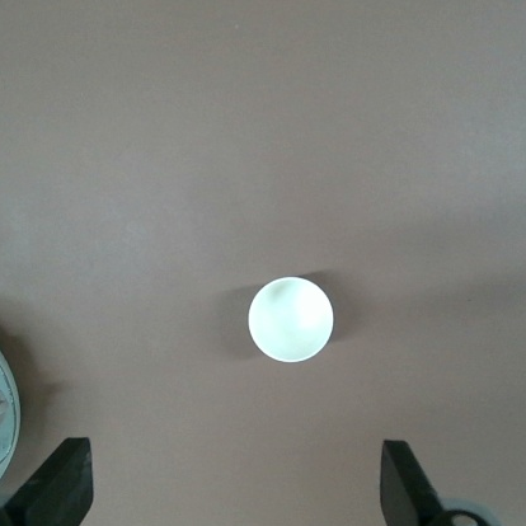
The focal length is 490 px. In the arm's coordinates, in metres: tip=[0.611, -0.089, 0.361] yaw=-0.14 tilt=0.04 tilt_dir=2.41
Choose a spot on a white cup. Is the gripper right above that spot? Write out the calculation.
White cup: pixel (290, 311)
Going straight down, the gripper lands at: (268, 323)
Error right in the image ≈ 0.021 m
Error up in the image ≈ 0.007 m
Image right, in the arm's axes = (cos(yaw), sin(yaw)) = (cos(-0.14), sin(-0.14)) = (0.990, -0.140)
Image up, in the arm's axes = (-sin(yaw), cos(yaw)) = (0.140, 0.990)
Move = error right × image right + error up × image up = 0.021 × (0.990, -0.140) + 0.007 × (0.140, 0.990) = (0.022, 0.004) m
Goal = tip + move = (0.611, -0.089) + (0.022, 0.004) = (0.633, -0.085) m
Length of the move = √(0.022² + 0.004²) = 0.022 m
Lined up (within 0.02 m)? 0.022 ≥ 0.02, so no
